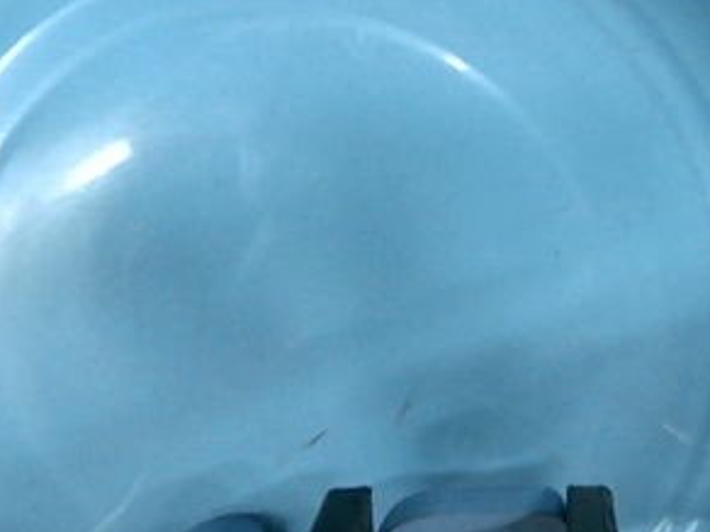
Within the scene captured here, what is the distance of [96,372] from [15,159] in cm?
4.0

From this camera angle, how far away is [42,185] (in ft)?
0.564

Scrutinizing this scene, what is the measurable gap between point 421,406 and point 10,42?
0.305 feet

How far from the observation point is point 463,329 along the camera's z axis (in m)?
0.168

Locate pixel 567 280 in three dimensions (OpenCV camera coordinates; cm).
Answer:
(3.7, 0.3, 16.3)

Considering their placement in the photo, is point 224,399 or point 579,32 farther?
point 224,399

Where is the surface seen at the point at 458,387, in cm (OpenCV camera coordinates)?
(1.9, 2.2, 17.1)

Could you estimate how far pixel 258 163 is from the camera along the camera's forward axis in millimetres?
166

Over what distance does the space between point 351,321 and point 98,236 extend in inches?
1.80

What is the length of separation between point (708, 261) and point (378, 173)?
0.059m

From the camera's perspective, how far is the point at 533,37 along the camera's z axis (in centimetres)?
15.2

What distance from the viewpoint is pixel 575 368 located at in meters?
0.167

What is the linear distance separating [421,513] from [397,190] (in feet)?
0.176

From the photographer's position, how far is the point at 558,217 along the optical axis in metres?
0.160

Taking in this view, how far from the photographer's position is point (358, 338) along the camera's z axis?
171 millimetres

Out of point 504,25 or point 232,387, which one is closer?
point 504,25

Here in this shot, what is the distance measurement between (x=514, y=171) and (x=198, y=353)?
0.213ft

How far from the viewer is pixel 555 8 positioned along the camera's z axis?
0.149 m

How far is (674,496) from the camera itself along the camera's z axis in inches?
6.55

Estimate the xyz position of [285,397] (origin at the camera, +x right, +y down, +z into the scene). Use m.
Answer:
(-0.012, 0.023, 0.176)

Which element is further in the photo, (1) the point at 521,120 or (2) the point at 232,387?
(2) the point at 232,387
